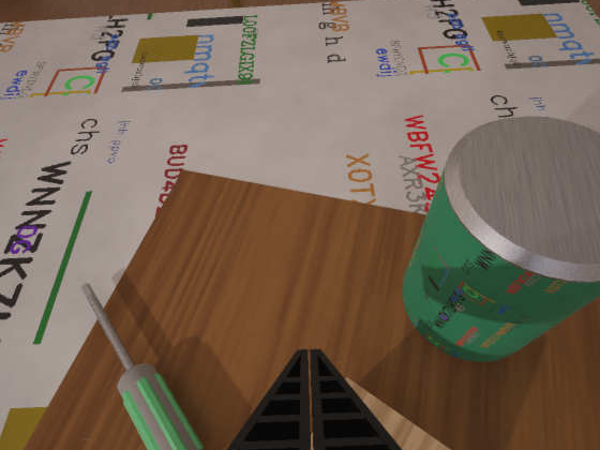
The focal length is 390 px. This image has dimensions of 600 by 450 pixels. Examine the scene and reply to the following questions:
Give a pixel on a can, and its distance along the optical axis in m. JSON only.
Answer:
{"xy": [524, 235], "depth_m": 0.124}

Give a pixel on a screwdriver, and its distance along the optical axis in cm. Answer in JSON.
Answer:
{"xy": [153, 409], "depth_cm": 18.7}

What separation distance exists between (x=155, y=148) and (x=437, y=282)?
0.242 metres

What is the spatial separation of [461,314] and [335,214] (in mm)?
118

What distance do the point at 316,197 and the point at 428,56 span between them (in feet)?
0.622

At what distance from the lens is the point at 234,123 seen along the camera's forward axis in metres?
0.322

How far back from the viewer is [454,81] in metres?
0.333

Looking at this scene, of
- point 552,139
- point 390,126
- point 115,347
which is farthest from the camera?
point 390,126

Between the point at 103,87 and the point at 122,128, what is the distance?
0.206 ft

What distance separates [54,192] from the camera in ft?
0.965

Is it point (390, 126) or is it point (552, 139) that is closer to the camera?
point (552, 139)

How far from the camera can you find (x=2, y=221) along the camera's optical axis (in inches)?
11.11

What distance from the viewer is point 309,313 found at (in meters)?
0.229

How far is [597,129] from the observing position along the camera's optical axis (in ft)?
0.963

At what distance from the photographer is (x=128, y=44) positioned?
1.294 feet

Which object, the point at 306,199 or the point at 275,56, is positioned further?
the point at 275,56

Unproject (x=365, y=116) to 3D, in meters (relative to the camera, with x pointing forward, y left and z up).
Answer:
(0.317, -0.054, 0.089)

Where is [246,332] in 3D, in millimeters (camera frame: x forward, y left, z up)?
(226, 30, -62)

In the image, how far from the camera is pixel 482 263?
13.4cm
